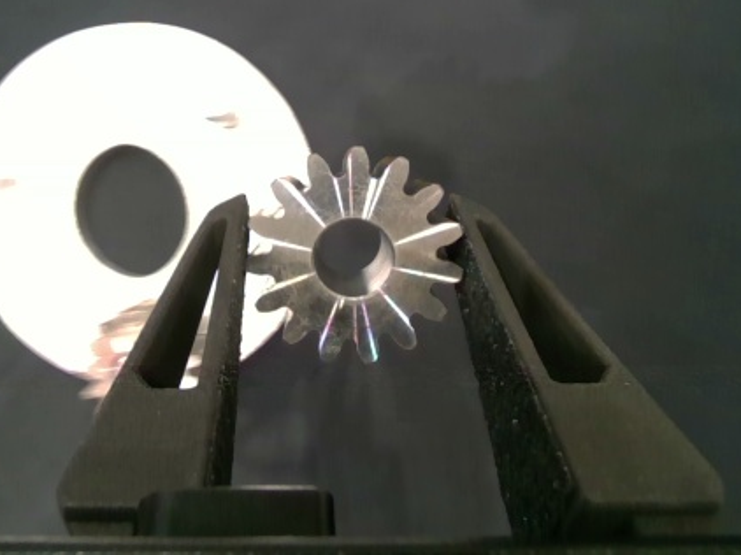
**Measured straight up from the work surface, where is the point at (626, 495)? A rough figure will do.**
6 inches

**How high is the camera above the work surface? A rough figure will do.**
8 inches

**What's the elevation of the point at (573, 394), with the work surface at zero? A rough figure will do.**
5 inches

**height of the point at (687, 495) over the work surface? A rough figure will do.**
6 inches

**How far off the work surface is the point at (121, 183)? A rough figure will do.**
0 inches

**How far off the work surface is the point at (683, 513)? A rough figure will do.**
6 inches

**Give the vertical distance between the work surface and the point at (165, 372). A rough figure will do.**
5 inches

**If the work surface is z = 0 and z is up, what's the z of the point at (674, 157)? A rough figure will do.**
0 inches

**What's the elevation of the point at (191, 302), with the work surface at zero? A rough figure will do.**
5 inches

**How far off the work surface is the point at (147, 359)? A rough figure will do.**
5 inches

